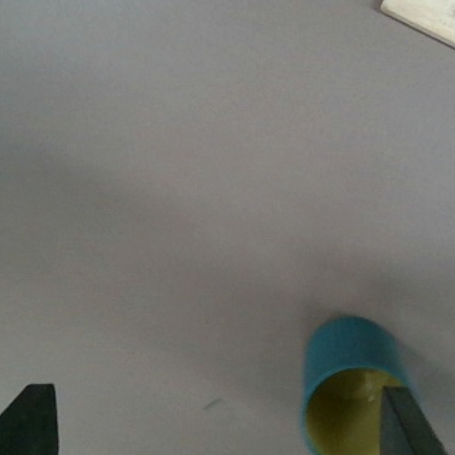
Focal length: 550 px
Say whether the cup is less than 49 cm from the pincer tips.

yes

